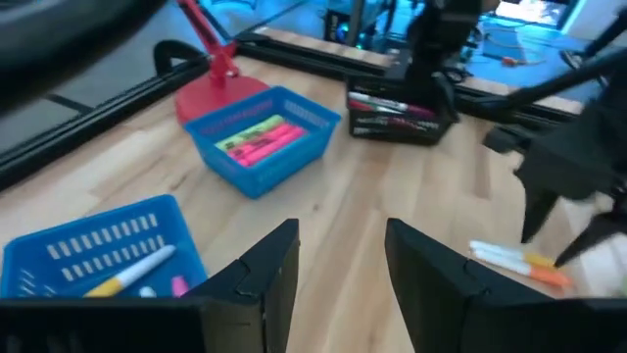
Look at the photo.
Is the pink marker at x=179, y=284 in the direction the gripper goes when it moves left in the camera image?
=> yes
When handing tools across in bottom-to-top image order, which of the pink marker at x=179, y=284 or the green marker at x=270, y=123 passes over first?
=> the pink marker
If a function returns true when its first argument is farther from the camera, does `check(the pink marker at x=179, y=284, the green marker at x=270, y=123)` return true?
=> no
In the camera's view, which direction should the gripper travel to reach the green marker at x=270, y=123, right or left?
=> left
